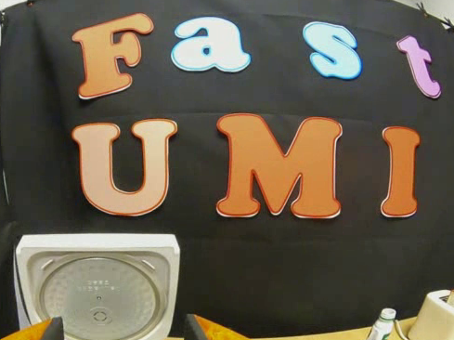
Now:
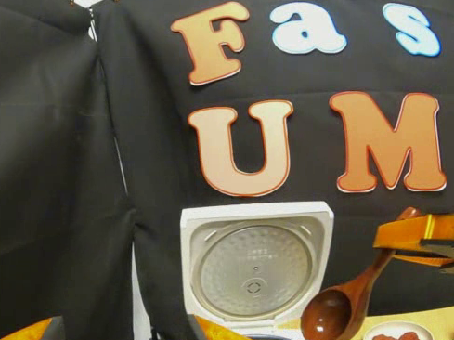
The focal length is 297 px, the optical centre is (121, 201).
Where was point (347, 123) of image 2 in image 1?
[233, 146]
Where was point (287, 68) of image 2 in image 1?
[180, 85]
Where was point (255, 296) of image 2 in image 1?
[103, 324]
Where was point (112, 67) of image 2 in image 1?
[8, 75]
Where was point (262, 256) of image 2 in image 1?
[103, 287]
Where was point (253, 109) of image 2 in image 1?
[137, 127]
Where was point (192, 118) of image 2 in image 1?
[76, 133]
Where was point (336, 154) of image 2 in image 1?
[218, 177]
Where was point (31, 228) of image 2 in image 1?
out of view
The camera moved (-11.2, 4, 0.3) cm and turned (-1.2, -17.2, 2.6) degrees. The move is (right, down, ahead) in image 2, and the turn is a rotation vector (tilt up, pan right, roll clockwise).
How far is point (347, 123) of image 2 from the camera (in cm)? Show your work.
Match in image 1: (233, 146)
Lens distortion: too large to triangulate
Depth by eye ≈ 62.8 cm
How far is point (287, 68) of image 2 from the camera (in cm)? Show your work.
Match in image 1: (180, 85)
Lens distortion: too large to triangulate
Depth by eye ≈ 70.7 cm
